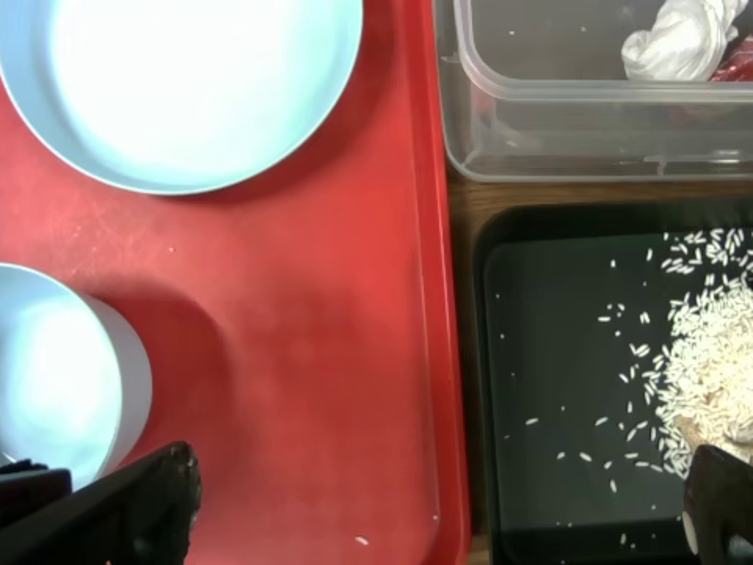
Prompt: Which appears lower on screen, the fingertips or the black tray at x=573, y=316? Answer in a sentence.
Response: In the picture, the fingertips appear lower than the black tray at x=573, y=316.

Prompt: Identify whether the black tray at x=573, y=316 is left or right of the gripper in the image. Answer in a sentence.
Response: To grasp the black tray at x=573, y=316, the jaws have to slide right.

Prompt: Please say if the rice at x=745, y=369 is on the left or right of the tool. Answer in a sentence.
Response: The lateral correction needed for the rice at x=745, y=369 is to the right.

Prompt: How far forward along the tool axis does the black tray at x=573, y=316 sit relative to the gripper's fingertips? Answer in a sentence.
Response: To be level with the black tray at x=573, y=316, the gripper must still advance 0.161 m.

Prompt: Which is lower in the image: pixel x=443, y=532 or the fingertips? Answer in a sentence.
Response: In the image, pixel x=443, y=532 appears lower than the fingertips.

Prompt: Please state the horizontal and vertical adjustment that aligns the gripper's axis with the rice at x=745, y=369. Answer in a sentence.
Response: The alignment correction needed for the rice at x=745, y=369 in the end effector's frame is 0.154 m right and 0.077 m down.

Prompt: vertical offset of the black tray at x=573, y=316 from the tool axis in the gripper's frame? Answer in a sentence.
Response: The up/down move of the end effector in its own frame that lines it up with the black tray at x=573, y=316 is 0.055 m down.

